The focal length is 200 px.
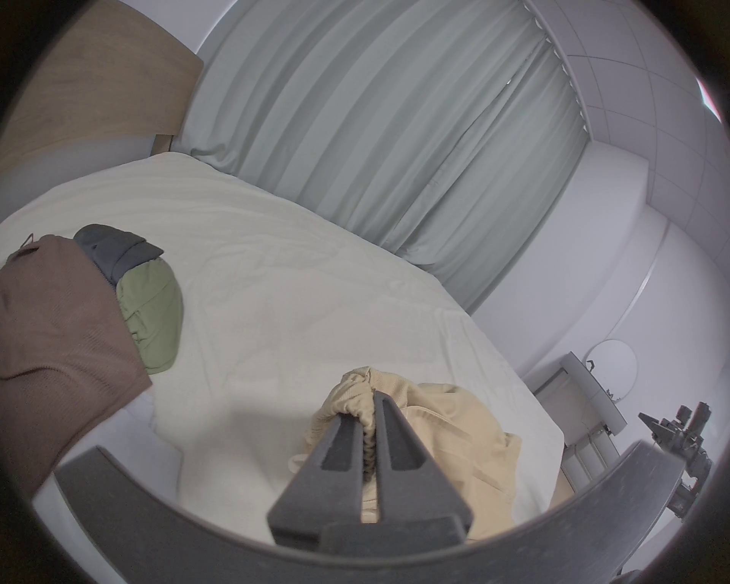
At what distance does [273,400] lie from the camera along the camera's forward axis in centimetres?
20.5

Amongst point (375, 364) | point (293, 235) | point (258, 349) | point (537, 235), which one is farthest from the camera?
point (537, 235)

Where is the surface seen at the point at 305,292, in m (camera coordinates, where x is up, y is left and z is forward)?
(-0.001, 0.127, 0.411)

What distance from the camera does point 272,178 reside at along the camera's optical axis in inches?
35.33

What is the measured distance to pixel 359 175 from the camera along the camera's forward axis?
102.1 cm

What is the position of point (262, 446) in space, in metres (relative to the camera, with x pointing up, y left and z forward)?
(-0.159, 0.105, 0.156)

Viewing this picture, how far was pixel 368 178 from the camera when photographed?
3.387 ft

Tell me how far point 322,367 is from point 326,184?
1.021 m

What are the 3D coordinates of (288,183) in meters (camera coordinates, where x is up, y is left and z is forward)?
(0.585, 0.410, 0.939)

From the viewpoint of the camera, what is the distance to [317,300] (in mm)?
415

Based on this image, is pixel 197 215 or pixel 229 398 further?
pixel 197 215

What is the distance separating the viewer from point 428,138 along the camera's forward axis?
3.141 feet

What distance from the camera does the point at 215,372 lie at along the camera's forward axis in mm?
186

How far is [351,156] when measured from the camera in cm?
93.1

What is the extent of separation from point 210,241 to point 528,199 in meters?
2.182

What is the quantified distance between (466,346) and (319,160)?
1.145 meters

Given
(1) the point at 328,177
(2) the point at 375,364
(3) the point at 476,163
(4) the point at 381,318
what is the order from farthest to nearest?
(3) the point at 476,163, (1) the point at 328,177, (4) the point at 381,318, (2) the point at 375,364

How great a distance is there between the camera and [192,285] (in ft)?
0.811

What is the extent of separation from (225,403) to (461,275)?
185.4 cm

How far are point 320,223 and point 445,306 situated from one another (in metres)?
0.793

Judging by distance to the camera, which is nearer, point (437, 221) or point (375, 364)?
point (375, 364)

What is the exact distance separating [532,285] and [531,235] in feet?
1.711
